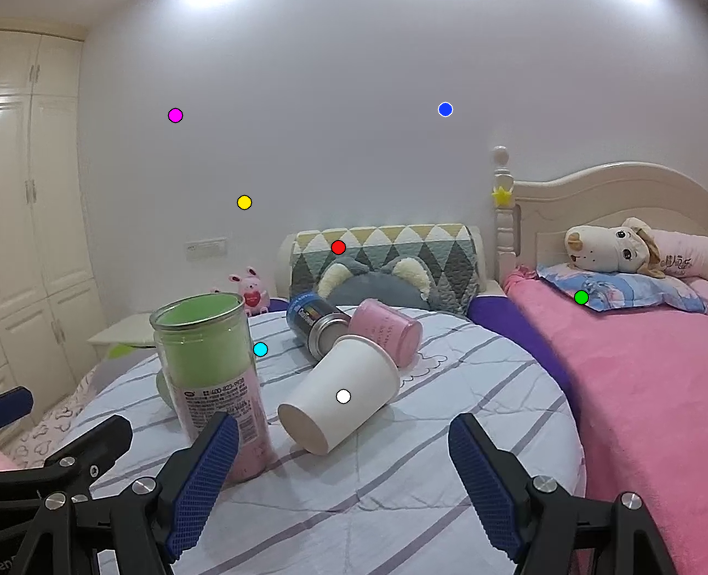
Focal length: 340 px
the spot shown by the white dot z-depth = 23.5 centimetres
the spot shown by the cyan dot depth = 44.6 centimetres
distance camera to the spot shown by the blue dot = 113.4 centimetres
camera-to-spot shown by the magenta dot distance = 129.6 centimetres
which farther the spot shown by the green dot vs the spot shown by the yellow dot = the spot shown by the yellow dot
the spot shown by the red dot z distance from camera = 120.0 centimetres
